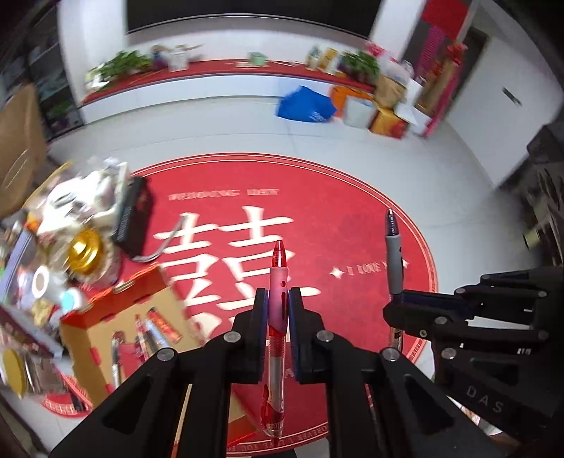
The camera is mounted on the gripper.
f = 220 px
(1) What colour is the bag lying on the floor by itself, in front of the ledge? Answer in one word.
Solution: Blue
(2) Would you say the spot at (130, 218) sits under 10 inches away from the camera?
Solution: nope
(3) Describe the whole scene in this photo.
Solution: Black robot grippers reach over a round table covered with a decorated cloth bearing large Chinese characters, and pens are held upright there. On the left are an open cardboard box with pens in it and a clutter of jars and other items. Behind the table are a pale tiled floor, a low ledge with potted plants, and a pile of bags and boxes.
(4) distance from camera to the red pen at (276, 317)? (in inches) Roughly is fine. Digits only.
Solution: 4
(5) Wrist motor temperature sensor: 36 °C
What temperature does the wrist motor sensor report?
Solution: The wrist motor sensor reports 36 °C.
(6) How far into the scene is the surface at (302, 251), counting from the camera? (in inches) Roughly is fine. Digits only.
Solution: 17
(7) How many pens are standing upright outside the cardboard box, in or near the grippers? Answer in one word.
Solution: Two
